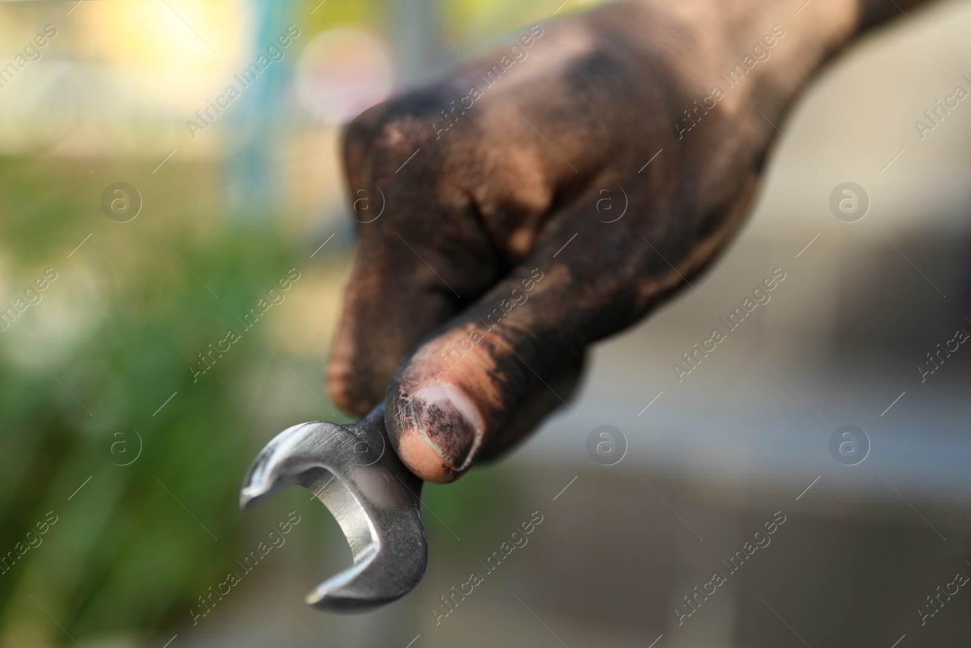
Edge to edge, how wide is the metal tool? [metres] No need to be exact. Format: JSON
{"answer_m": 0.04}
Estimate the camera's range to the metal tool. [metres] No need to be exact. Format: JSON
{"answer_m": 0.24}
